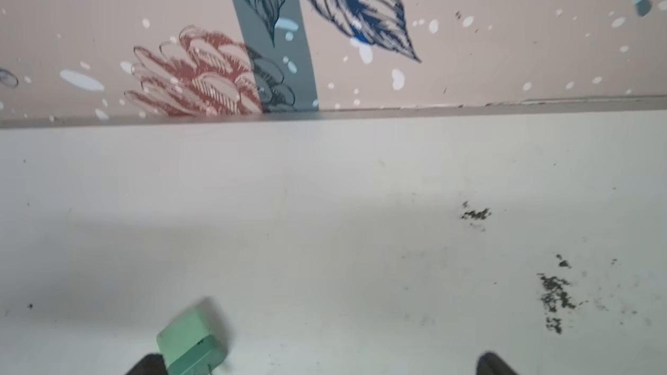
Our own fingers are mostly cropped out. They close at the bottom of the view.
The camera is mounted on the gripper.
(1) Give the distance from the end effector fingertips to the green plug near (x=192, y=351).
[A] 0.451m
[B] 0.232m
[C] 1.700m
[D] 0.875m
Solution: B
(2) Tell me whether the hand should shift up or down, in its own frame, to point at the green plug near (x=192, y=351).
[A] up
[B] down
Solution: B
